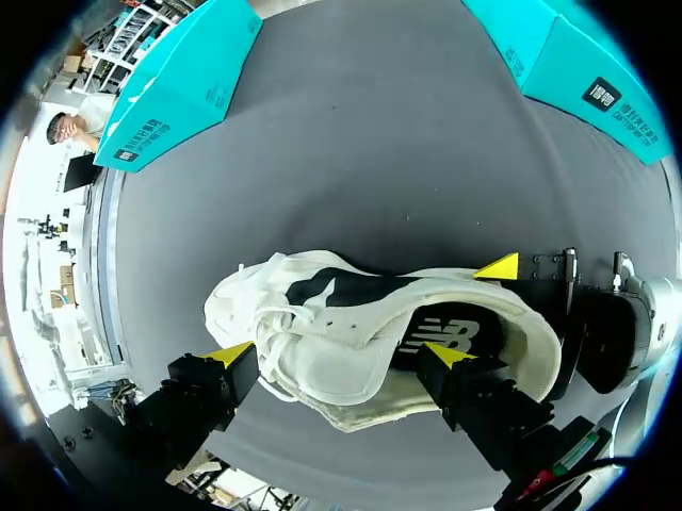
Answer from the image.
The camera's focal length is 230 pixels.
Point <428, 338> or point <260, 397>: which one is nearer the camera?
Point <428, 338>.
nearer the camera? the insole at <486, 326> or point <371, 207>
The insole at <486, 326>.
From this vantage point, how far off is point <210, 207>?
25.7 centimetres.
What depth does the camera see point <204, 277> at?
26.3 centimetres.
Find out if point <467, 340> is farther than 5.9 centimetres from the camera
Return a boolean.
True
